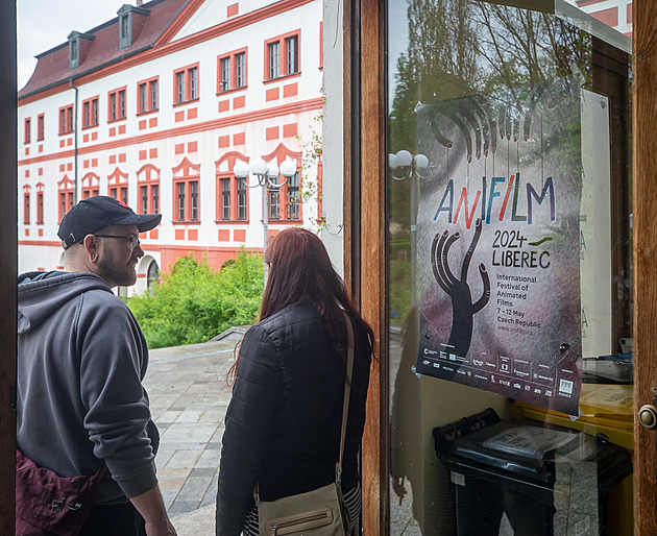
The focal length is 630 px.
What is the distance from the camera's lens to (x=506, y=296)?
1.71 metres

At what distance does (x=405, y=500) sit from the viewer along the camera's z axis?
2.03 metres

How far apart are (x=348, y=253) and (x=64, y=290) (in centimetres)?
93

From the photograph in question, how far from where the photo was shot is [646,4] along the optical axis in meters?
1.31

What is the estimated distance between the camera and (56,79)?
597 inches

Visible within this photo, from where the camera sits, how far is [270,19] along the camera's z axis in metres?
16.1

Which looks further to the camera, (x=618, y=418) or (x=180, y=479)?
(x=180, y=479)

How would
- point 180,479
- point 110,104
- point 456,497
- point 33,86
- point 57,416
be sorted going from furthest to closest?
point 110,104 → point 33,86 → point 180,479 → point 456,497 → point 57,416

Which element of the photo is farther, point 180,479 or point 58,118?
point 58,118

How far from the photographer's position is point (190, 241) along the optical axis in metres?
17.8

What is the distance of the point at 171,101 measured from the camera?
18672 mm

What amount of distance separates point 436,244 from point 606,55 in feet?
2.23

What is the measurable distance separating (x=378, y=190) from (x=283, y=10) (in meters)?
14.9

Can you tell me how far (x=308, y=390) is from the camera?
1.49 meters

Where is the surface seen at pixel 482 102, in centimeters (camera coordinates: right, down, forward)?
(43, -47, 178)

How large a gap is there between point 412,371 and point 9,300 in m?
1.27

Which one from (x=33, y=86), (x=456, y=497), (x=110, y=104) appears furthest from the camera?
(x=110, y=104)

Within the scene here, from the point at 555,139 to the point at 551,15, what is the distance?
1.07ft

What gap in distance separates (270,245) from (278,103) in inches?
587

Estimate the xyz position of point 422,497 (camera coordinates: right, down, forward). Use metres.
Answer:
(0.30, 0.73, 2.00)

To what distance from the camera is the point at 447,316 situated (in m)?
1.87

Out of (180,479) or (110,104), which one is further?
(110,104)

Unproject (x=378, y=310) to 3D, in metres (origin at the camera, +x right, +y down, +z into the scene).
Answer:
(0.16, 0.14, 2.03)
